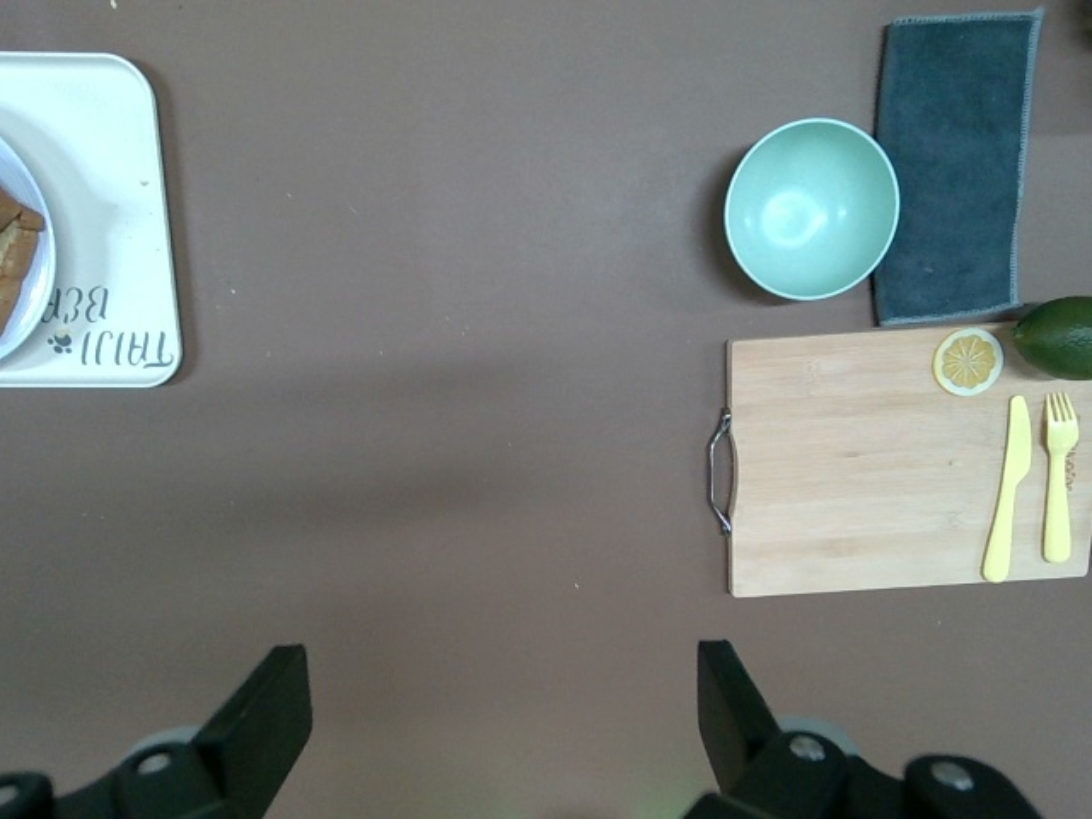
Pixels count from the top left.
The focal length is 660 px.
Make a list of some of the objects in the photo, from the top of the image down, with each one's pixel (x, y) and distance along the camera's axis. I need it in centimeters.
dark blue cloth: [954, 99], 52.5 cm
white tray: [84, 127], 53.2 cm
white plate: [31, 193], 52.2 cm
mint green bowl: [813, 207], 53.4 cm
brown bread: [28, 219], 52.3 cm
lemon slice: [968, 360], 55.5 cm
yellow fork: [1062, 422], 56.2 cm
yellow knife: [1019, 441], 57.0 cm
wooden cutting board: [855, 470], 57.7 cm

